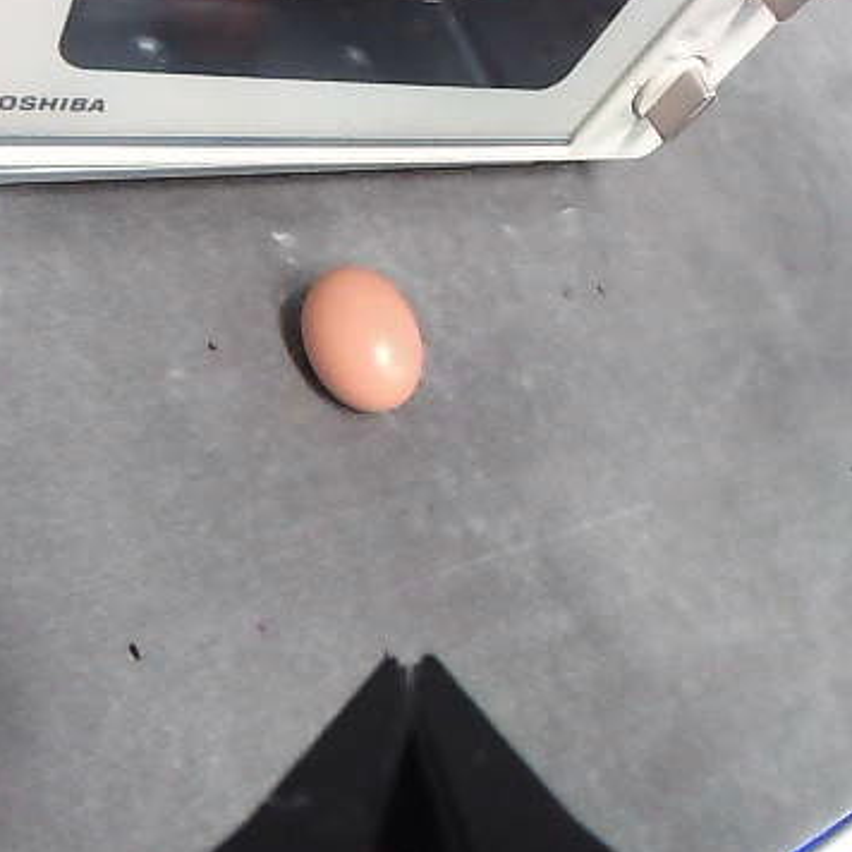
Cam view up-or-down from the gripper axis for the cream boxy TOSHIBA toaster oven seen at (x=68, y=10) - Up.
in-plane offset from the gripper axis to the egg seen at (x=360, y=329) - Left by 2 cm and down by 4 cm.
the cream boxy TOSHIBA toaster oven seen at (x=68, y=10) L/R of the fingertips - Left.
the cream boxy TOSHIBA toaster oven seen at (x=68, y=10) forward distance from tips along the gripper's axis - 24 cm.
